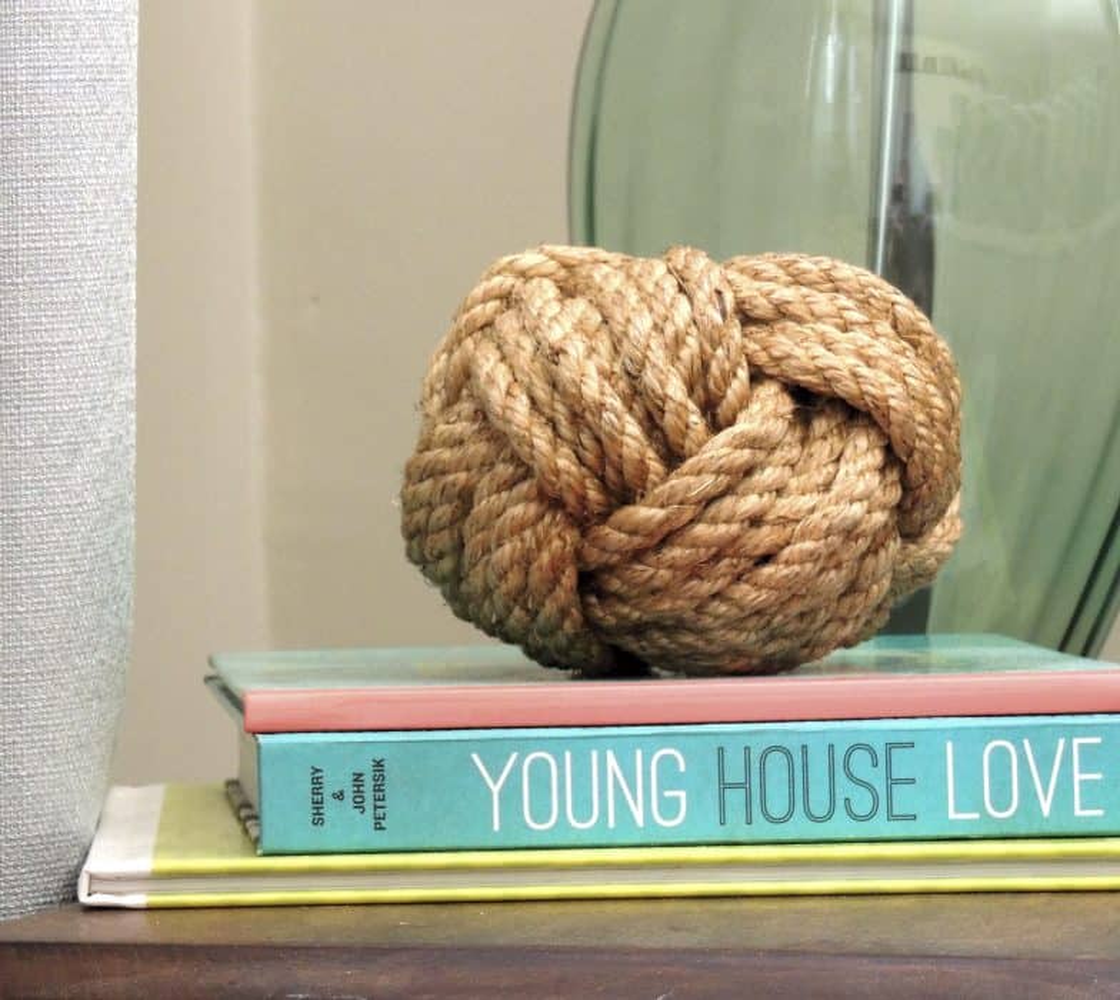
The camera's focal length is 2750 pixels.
the jute rope, width
A. 8.1 inches
B. 11.9 inches
C. 5.5 inches
=> C. 5.5 inches
Tell me the distance between the camera and the jute rope.
A. 7.0 inches
B. 13.8 inches
C. 3.6 inches
D. 27.1 inches
=> D. 27.1 inches
